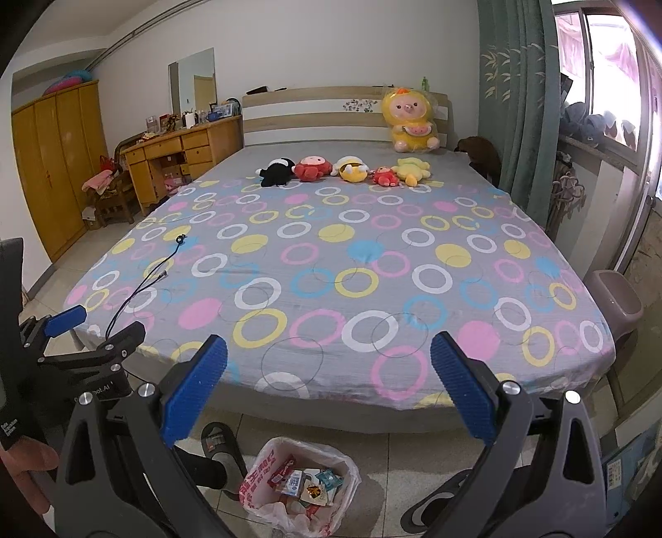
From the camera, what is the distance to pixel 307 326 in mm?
487

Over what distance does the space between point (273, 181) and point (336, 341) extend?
3.102ft

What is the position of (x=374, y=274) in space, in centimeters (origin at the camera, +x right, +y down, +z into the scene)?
(10.5, 2.2, 61.4)

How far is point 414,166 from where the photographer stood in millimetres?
1138

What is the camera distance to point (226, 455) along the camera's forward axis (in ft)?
1.769

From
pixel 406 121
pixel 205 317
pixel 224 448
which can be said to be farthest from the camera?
pixel 406 121

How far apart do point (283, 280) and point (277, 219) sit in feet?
1.097

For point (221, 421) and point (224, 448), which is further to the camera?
point (221, 421)

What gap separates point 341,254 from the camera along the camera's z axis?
68.5 cm

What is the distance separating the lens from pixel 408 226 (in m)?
0.799

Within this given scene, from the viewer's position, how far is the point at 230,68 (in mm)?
1700

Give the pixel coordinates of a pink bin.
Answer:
(619, 302)

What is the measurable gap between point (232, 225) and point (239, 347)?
533 millimetres

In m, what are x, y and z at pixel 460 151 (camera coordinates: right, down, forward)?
(0.993, -0.879, 1.633)

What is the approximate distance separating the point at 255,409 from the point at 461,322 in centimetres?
48.5

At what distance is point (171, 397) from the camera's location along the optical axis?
69 mm

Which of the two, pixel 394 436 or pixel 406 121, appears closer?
pixel 394 436

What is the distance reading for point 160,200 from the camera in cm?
206.6
